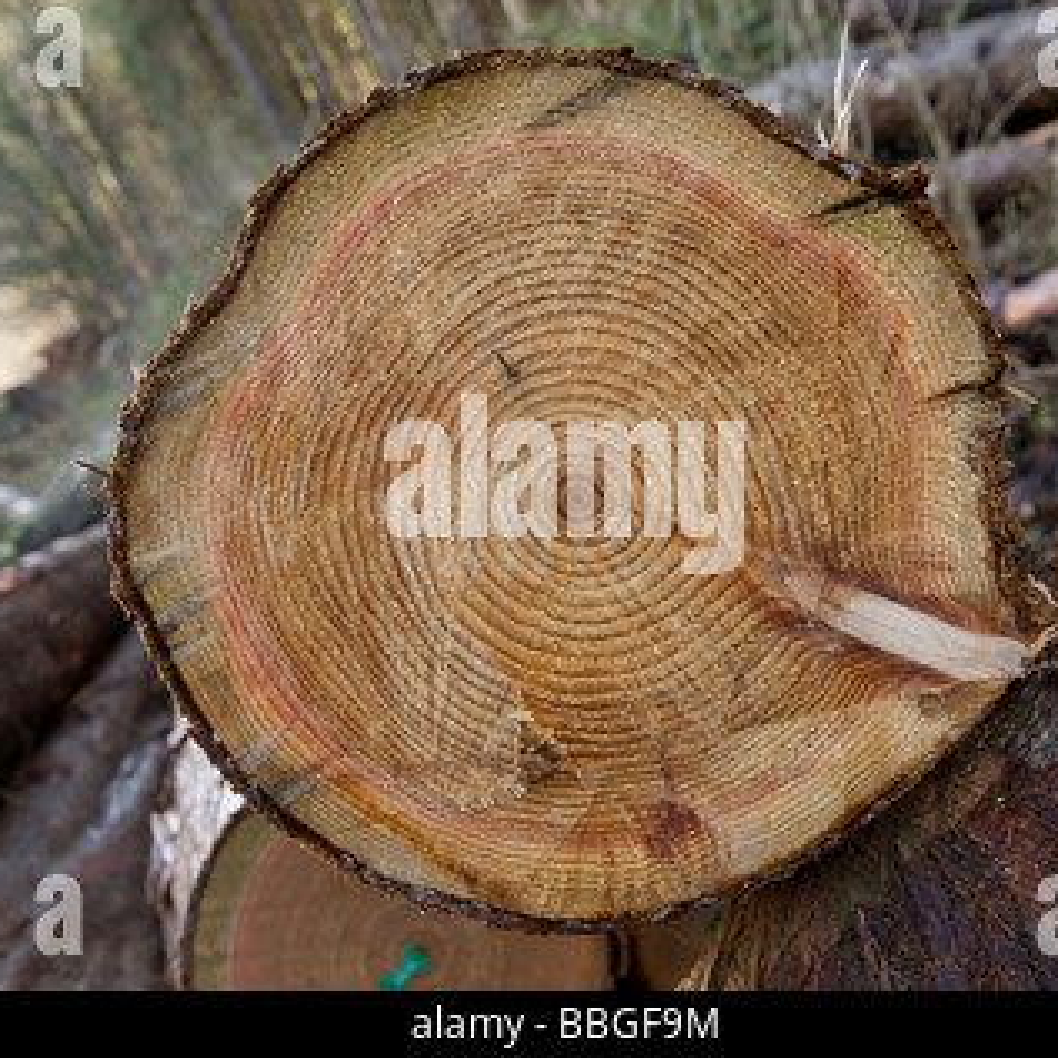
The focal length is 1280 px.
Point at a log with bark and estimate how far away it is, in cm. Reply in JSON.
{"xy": [579, 572], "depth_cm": 50.8}
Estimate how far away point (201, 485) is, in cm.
49.8
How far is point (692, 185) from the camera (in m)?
0.491
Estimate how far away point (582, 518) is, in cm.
50.4
